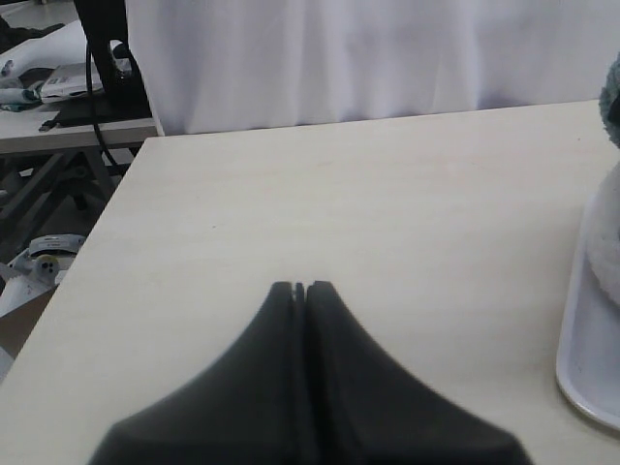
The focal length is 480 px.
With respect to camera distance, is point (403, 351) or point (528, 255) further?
point (528, 255)

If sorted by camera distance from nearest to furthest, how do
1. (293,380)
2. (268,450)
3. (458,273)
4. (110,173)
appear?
1. (268,450)
2. (293,380)
3. (458,273)
4. (110,173)

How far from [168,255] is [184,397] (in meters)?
0.360

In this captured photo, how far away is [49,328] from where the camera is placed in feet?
1.137

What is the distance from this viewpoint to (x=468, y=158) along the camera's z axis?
52.0 centimetres

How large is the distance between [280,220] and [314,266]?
0.075 m

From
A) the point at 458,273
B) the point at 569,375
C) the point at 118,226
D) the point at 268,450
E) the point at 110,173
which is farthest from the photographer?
the point at 110,173

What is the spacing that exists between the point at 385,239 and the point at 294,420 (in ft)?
1.173

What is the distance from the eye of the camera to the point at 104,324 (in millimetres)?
348

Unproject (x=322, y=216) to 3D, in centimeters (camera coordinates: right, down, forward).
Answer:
(1.3, 0.5, 44.3)

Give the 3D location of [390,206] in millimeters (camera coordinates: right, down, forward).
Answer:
(78, -4, 451)

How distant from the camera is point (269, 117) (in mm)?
569

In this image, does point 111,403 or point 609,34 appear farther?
point 609,34

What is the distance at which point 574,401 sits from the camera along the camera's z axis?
0.269m

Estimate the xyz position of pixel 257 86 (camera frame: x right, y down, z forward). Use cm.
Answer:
(-5.9, -14.2, 54.5)

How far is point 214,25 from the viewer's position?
492 millimetres

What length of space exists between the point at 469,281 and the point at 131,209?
319 mm

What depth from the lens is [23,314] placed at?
55.2 cm

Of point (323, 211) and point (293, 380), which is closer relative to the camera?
point (293, 380)

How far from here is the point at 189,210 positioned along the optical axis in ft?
1.525

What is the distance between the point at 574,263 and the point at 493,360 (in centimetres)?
12.4

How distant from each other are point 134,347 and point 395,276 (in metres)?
0.196

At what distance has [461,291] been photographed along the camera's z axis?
0.354 meters
